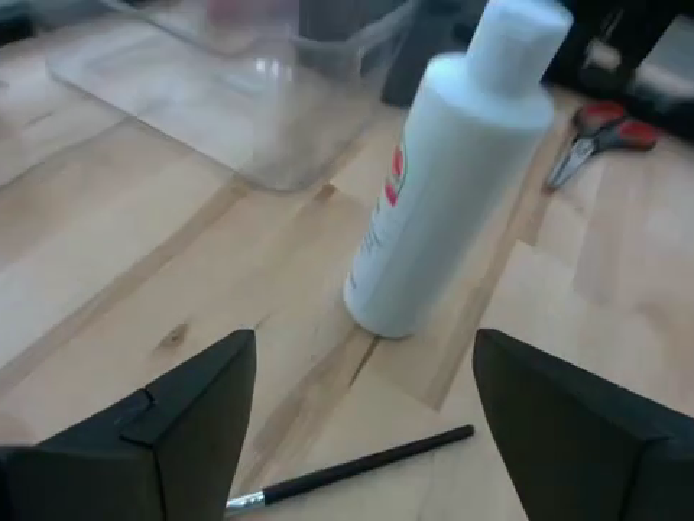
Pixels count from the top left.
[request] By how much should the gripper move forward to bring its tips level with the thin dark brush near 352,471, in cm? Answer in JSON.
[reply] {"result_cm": 5.8}
